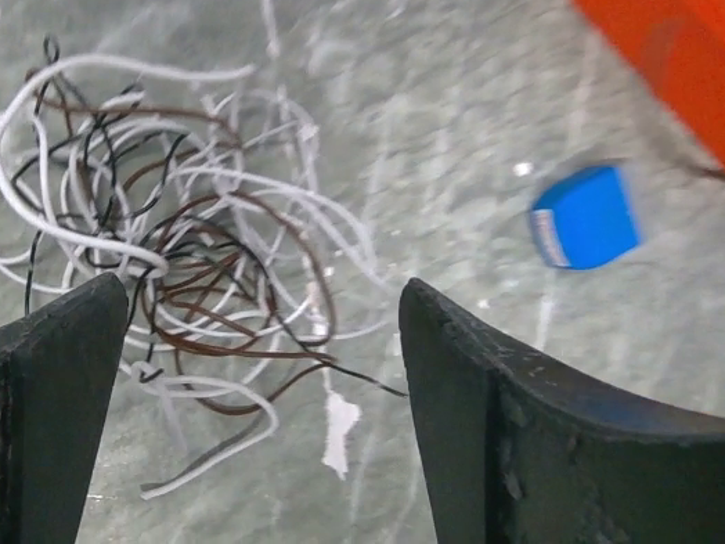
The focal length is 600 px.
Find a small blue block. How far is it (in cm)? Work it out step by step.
Pixel: (585, 233)
Edge pixels: (533, 235), (628, 206)
Span in pixels = sqrt((628 - 533)**2 + (235 - 206)**2) = 99 px
Actual span ~ 4.6 cm
Distance = focal length * actual span / span in pixels = 600 * 4.6 / 99 = 27.9 cm
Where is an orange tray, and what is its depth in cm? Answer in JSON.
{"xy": [720, 25], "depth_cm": 25.7}
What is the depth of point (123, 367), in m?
0.23
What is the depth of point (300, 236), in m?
0.25
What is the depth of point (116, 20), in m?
0.23
